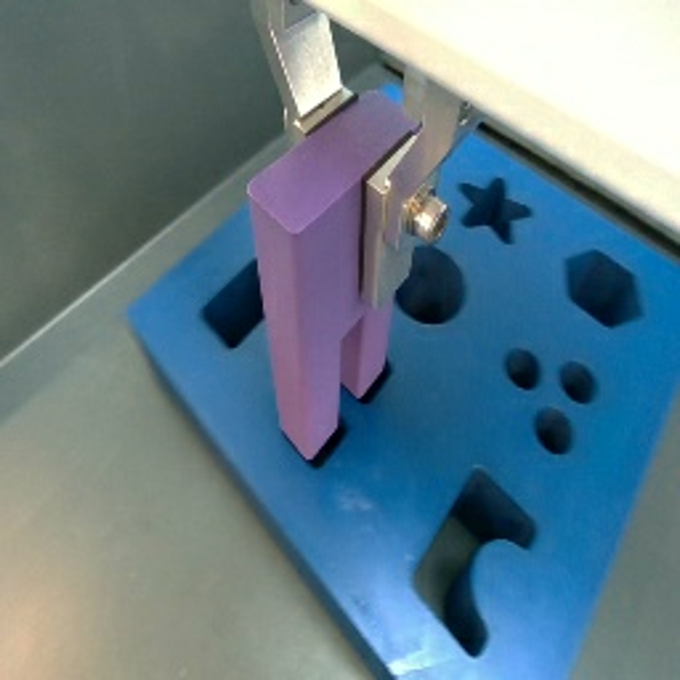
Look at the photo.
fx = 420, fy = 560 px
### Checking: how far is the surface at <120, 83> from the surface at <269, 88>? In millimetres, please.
119

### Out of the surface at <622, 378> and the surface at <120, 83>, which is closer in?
surface at <622, 378>

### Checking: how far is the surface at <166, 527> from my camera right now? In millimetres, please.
219

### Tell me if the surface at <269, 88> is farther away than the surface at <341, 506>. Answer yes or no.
yes

